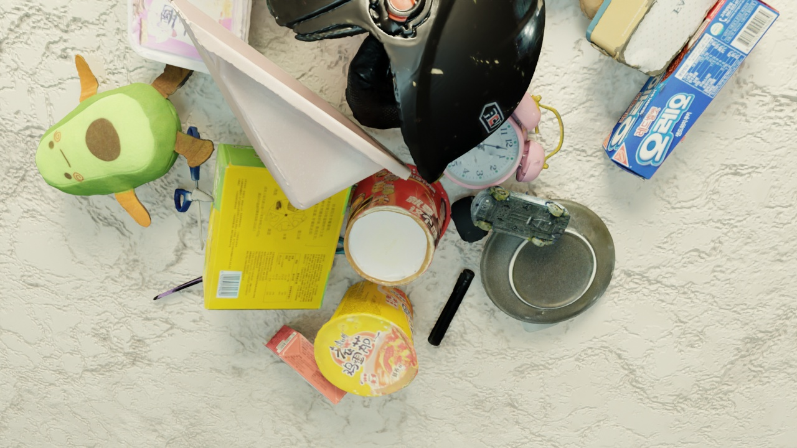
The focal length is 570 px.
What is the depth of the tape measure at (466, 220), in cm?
72.7
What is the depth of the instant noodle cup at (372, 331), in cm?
79.4
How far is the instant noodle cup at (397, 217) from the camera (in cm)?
71.6
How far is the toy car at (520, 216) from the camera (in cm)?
68.5
